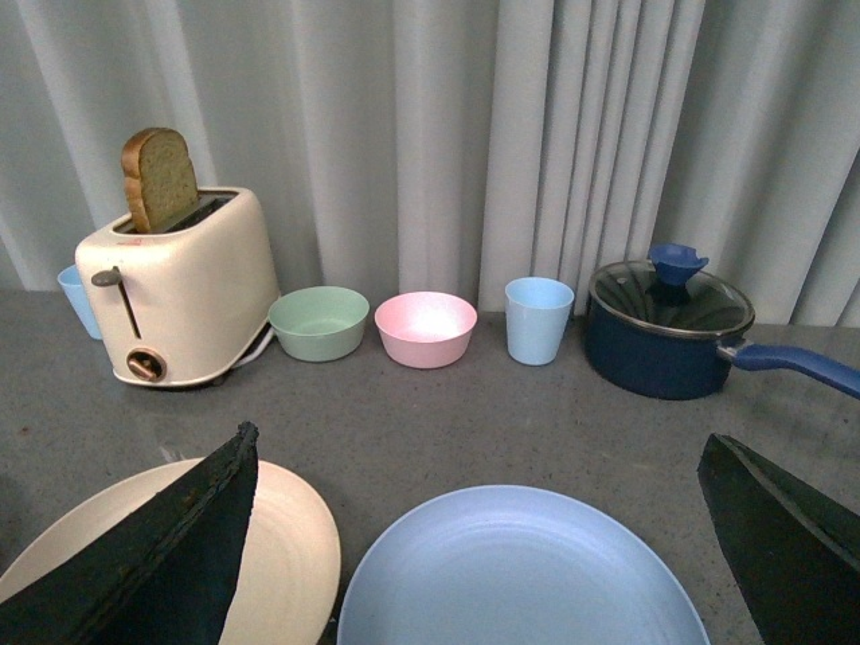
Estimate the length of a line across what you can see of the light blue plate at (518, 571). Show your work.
Real span ≈ 21.0 cm
Opposite edges: (359, 565), (665, 565)
Span in the image = 665 - 359 = 306 px
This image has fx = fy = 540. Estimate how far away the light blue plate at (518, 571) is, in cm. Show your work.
Distance = focal length · real span / span in the image = 540 · 21.0 / 306 = 37.1 cm
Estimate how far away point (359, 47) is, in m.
0.592
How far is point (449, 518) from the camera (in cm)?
40.6
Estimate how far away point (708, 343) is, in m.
0.526
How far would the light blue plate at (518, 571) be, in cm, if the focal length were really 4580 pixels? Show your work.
Distance = focal length · real span / span in the image = 4580 · 21.0 / 306 = 314.3 cm
